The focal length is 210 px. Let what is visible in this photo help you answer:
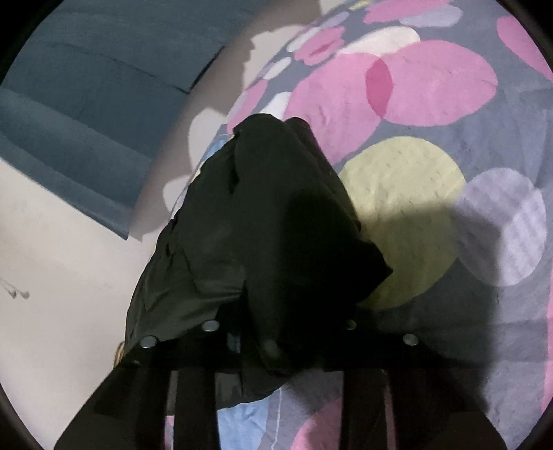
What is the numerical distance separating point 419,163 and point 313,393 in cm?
13.4

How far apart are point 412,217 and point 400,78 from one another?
0.385ft

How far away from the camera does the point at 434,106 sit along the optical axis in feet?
0.281

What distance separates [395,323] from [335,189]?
0.085m

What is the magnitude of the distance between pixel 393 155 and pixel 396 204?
33 mm

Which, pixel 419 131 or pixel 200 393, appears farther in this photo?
pixel 419 131

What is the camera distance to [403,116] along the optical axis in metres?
0.105

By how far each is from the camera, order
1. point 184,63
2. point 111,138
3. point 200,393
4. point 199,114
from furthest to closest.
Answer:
point 199,114 > point 111,138 > point 184,63 > point 200,393

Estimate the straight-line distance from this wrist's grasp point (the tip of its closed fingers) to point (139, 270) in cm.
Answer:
115.1

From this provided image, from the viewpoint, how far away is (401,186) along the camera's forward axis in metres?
0.097

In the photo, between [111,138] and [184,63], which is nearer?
[184,63]

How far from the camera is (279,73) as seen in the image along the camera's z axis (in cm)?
32.3

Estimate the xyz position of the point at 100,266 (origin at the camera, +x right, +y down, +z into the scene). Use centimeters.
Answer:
(-102.8, 19.3, 88.2)

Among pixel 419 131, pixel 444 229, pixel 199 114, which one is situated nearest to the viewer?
pixel 444 229

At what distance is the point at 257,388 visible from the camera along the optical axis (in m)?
0.089

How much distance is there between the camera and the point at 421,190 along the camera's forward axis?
0.283 ft

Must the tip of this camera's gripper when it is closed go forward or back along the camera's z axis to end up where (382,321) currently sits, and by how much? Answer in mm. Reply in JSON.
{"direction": "back", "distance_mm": 47}

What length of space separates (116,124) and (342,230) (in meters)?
0.698

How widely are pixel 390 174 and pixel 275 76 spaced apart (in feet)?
1.186

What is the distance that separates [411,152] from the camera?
9.6cm

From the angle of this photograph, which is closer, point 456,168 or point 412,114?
point 456,168

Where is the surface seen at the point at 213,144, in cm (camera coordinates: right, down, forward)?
(-16.5, -21.5, 47.4)

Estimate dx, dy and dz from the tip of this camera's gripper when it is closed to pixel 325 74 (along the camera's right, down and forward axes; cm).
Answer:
(5.2, -22.3, 6.8)

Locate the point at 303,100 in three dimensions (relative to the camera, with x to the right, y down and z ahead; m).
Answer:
(0.028, -0.156, 0.217)

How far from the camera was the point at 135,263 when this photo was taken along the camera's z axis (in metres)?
0.930

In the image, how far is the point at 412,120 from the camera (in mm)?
99

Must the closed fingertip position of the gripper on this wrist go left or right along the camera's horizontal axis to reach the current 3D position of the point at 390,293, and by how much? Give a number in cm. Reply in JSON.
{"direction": "right", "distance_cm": 4.9}
